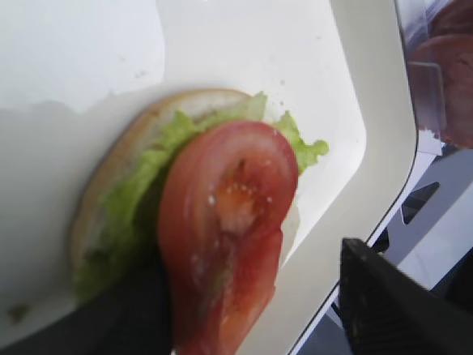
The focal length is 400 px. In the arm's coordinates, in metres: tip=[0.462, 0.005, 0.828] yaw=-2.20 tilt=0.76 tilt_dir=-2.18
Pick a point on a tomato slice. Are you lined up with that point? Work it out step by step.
Tomato slice: pixel (227, 244)
Where the gripper would land if lowered straight down: (253, 262)
Offset right in the picture ~ -0.011 m
Offset up in the picture ~ 0.012 m
Picture right, in the arm's axes = (cos(yaw), sin(yaw)) = (cos(-2.20), sin(-2.20)) = (-0.589, -0.808)
Picture up, in the arm's axes = (-sin(yaw), cos(yaw)) = (0.808, -0.589)
Move = offset right * picture right + offset up * picture up = -0.011 * (-0.589, -0.808) + 0.012 * (0.808, -0.589) = (0.016, 0.002) m
New position = tip + move = (0.462, 0.005) + (0.016, 0.002) = (0.478, 0.007) m
Length of the move = sqrt(0.016**2 + 0.002**2) = 0.016 m
Lined up (within 0.02 m)? 0.016 < 0.02, so yes
